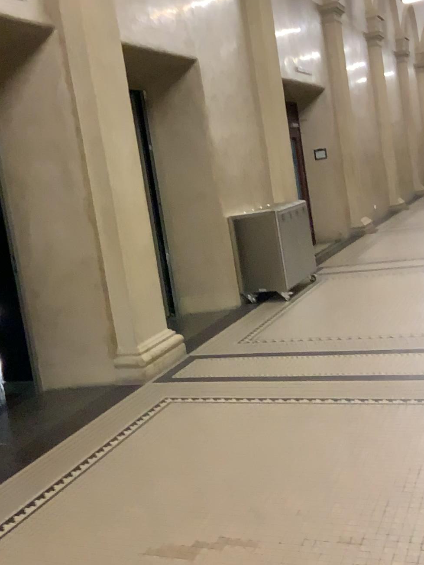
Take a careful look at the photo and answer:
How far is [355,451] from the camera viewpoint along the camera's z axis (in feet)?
11.5

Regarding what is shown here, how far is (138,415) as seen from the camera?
4.50 m

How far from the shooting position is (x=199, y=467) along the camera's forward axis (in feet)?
11.7

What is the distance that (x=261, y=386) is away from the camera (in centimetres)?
475

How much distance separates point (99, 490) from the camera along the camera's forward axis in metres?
3.46

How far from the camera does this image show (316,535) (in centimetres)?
278

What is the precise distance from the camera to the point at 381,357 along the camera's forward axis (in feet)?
15.8

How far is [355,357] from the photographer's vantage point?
4925 mm

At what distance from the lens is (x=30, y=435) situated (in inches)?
174
